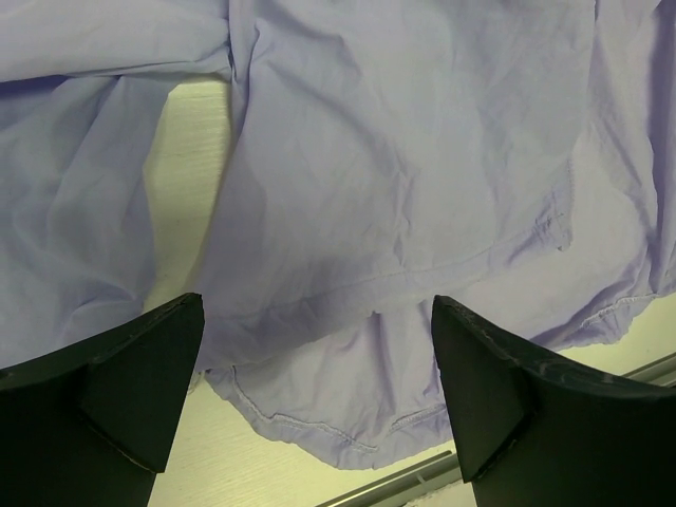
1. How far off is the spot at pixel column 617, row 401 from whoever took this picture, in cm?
5.2 cm
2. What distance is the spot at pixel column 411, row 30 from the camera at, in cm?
19.3 cm
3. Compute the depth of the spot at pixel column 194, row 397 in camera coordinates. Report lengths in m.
0.236 m
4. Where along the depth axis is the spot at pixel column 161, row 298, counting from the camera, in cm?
20.3 cm
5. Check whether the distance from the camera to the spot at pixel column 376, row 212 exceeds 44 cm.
nope
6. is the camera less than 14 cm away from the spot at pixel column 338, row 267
nope
